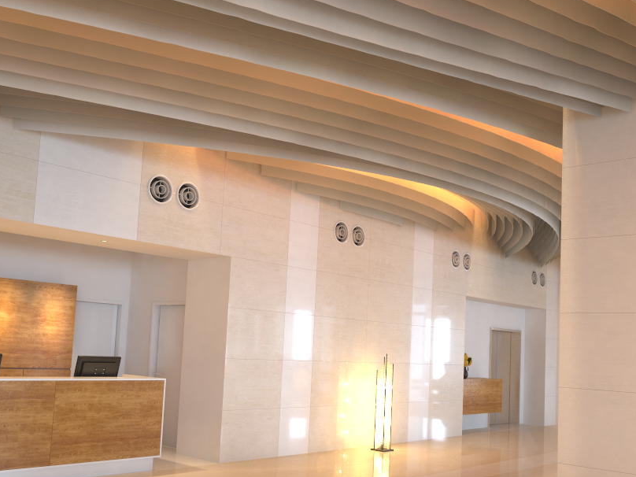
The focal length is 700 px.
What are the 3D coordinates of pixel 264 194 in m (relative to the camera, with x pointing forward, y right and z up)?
(9.45, -0.71, 0.59)

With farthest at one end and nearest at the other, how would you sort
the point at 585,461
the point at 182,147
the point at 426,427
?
the point at 426,427 → the point at 182,147 → the point at 585,461

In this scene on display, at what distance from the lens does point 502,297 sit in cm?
1416

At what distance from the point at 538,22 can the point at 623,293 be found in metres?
2.22

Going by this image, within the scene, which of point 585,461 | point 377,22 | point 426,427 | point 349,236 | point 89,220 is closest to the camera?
point 377,22

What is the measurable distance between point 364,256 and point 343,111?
4353 millimetres

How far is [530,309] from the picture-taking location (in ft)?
52.1

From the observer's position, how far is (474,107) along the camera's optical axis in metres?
6.04

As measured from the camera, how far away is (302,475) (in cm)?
800

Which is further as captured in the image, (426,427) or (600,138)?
(426,427)

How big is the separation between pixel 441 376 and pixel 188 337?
16.8ft

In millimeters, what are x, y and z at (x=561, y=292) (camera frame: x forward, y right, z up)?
(5889, 2066, -458)

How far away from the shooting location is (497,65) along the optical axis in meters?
5.16

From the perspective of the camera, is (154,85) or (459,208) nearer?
(154,85)

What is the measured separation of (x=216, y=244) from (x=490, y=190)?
3526mm

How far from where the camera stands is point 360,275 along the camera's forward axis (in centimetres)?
1082

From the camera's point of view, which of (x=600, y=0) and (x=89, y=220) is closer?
(x=600, y=0)

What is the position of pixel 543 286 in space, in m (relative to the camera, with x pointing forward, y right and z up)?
(15.56, 5.05, -1.09)

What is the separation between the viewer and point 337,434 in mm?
10178

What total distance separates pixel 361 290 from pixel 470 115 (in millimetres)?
5147

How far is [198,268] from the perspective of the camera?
9.36 m

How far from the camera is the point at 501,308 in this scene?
49.6 feet

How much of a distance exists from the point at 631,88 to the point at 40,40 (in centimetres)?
469
